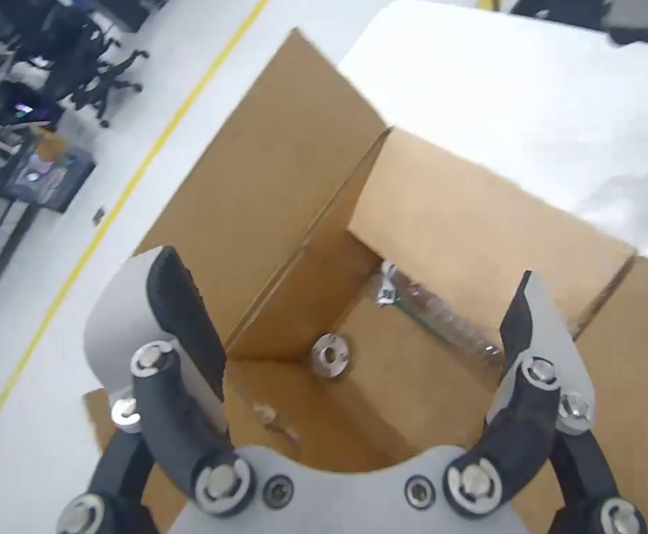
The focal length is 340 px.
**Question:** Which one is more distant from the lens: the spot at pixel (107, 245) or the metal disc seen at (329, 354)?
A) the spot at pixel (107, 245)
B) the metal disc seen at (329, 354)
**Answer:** A) the spot at pixel (107, 245)

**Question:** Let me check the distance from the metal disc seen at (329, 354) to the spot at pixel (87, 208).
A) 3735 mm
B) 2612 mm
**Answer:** B) 2612 mm

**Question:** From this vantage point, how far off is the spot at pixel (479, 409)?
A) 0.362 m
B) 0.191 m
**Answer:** A) 0.362 m

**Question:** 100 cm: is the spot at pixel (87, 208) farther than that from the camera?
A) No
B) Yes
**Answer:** B) Yes

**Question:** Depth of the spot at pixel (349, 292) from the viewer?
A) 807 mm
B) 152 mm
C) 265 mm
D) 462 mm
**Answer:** D) 462 mm

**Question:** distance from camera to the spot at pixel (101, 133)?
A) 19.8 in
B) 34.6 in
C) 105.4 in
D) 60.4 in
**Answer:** C) 105.4 in

